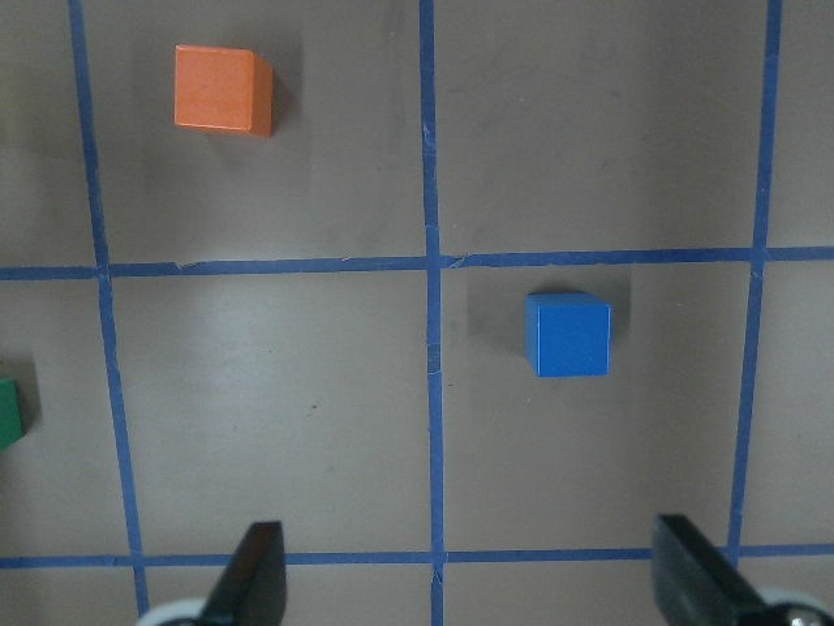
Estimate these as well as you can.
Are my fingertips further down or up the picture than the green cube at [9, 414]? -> Down.
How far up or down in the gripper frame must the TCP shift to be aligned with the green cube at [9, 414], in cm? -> Down: 4.7 cm.
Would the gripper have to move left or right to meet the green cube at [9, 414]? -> Left.
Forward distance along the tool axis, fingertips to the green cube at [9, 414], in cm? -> 29.7 cm.
